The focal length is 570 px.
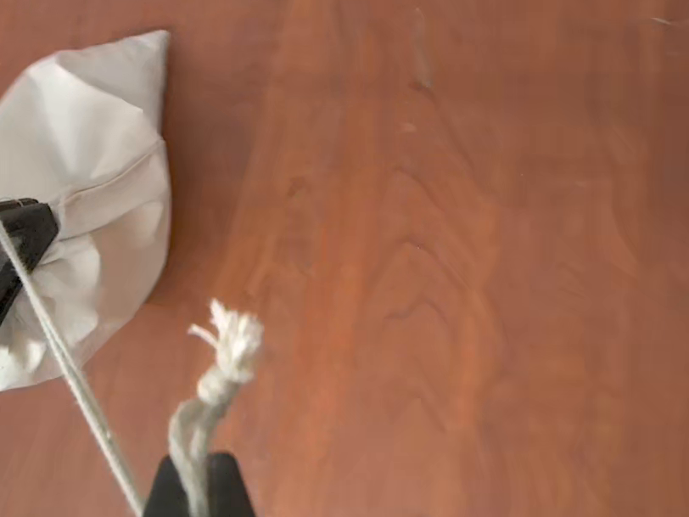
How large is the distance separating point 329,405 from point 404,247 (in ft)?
0.294

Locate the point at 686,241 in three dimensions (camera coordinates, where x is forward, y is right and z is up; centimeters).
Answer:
(30.2, 14.6, 1.1)

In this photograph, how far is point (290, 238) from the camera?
357 mm

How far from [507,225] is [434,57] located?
0.106m

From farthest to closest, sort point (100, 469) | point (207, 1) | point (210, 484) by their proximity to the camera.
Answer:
1. point (207, 1)
2. point (100, 469)
3. point (210, 484)

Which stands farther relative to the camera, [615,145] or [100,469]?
[100,469]

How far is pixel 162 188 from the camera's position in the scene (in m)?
0.334

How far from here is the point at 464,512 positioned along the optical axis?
0.301 m

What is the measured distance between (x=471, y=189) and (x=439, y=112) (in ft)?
0.159

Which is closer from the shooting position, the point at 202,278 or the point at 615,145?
the point at 615,145

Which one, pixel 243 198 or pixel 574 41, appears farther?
pixel 243 198

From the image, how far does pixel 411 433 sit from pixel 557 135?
0.161 m

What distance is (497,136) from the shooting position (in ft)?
1.102

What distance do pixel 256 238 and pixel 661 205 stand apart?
20.6 cm

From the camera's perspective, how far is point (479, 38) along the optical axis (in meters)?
0.352

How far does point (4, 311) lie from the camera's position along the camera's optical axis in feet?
0.705

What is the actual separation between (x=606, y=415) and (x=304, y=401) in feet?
0.454

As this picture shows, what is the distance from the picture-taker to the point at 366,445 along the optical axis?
31.8 centimetres

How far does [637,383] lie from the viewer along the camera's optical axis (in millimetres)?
295

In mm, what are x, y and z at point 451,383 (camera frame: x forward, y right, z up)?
(315, 48, -55)

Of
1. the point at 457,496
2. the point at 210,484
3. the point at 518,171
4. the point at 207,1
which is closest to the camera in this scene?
the point at 210,484

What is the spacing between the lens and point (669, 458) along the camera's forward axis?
0.939 ft

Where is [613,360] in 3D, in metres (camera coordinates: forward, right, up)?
(0.299, 0.113, -0.038)
